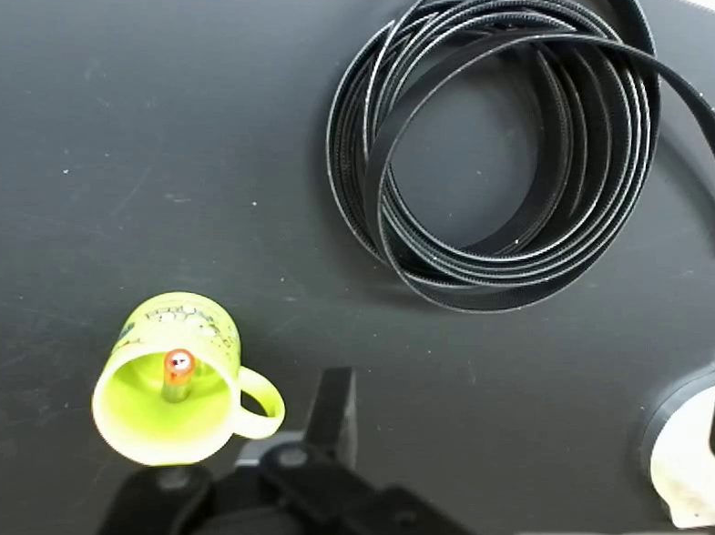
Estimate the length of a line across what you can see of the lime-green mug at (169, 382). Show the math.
Actual span: about 10.8 cm
Edges: (128, 317), (214, 452)
Span in the image = sqrt((214 - 128)^2 + (452 - 317)^2) = 160 px
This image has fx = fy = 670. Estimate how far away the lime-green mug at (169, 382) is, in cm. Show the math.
Distance = focal length * actual span / span in the image = 670 * 10.8 / 160 = 45.2 cm
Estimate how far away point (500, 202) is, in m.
0.508
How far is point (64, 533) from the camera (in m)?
0.542
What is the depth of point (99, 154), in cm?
43.7
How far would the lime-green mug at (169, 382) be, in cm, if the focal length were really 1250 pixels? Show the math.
Distance = focal length * actual span / span in the image = 1250 * 10.8 / 160 = 84.4 cm
